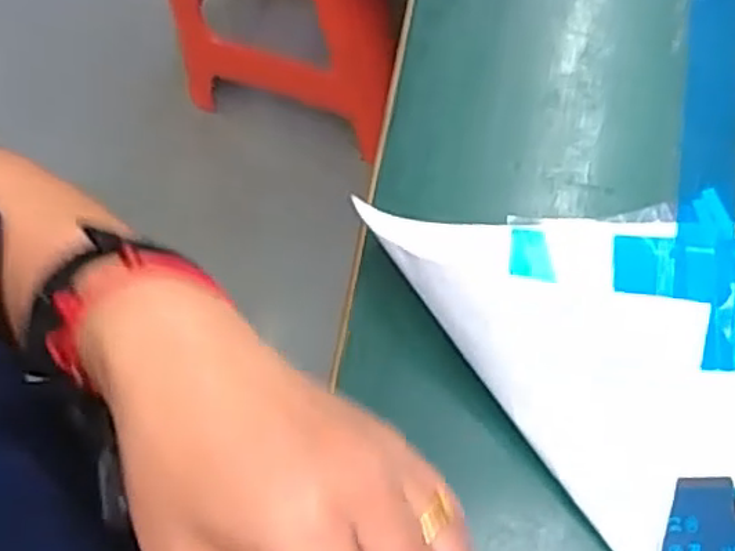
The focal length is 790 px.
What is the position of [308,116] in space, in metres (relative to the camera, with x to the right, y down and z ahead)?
(-0.080, -0.243, 1.367)

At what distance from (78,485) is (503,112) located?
1.023 ft

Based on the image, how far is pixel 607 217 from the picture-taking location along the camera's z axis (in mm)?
451

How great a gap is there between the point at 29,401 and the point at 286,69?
101.9 cm

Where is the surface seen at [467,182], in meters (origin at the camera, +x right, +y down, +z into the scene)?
(0.060, -0.051, 0.465)

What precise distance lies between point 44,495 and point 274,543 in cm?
11.1

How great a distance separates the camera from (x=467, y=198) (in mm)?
461

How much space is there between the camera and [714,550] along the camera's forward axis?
1.151ft

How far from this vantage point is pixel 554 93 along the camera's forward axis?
496 millimetres

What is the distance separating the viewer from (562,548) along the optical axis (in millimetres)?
371

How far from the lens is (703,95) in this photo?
0.48 m

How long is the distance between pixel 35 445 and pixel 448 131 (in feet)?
0.93

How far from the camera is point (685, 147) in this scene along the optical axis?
0.46 meters

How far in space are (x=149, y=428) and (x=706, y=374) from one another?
0.957 ft

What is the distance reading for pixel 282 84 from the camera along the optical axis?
1.29 m

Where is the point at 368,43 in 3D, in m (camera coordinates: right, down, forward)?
(0.013, -0.318, 1.209)

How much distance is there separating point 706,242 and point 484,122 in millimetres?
148

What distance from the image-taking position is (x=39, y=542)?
0.28 m
